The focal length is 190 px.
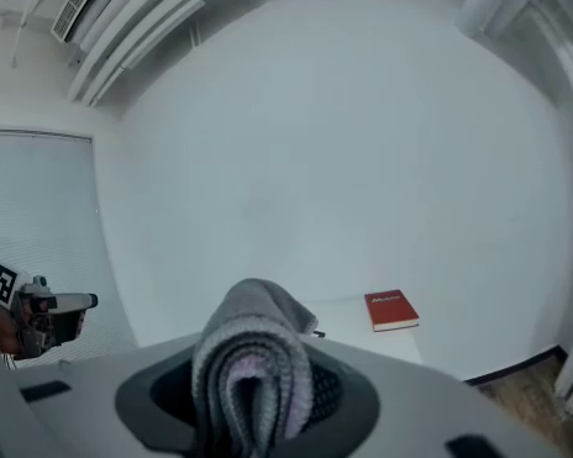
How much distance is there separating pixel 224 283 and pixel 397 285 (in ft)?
3.138

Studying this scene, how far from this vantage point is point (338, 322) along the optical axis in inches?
28.30

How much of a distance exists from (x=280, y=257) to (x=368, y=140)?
701 millimetres

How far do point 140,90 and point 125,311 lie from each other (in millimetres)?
1974

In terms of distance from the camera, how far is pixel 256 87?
88.9 centimetres

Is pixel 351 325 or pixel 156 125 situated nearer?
pixel 351 325

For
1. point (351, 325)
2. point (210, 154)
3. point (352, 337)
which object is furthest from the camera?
point (210, 154)

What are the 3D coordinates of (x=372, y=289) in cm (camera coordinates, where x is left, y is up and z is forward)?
(-41.9, -28.4, 85.8)

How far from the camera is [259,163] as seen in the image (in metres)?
0.941

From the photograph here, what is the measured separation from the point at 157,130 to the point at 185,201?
66.2cm

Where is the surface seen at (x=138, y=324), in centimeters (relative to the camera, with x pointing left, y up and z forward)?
(121.4, -80.8, 114.4)

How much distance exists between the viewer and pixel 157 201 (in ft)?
3.843

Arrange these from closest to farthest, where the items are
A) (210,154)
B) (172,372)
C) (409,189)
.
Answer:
(172,372), (409,189), (210,154)

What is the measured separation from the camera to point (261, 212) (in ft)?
3.195

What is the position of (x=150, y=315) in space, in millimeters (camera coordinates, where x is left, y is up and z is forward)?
(1124, -733, 1204)

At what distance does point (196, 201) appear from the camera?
3.529ft

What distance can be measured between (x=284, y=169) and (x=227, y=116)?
1.578ft

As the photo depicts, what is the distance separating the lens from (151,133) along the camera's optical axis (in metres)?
1.141

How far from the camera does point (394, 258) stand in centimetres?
81.8

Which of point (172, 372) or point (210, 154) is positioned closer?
point (172, 372)

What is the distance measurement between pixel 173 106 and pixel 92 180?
92.3cm

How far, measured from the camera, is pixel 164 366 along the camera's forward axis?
44mm

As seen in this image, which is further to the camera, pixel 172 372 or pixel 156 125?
pixel 156 125
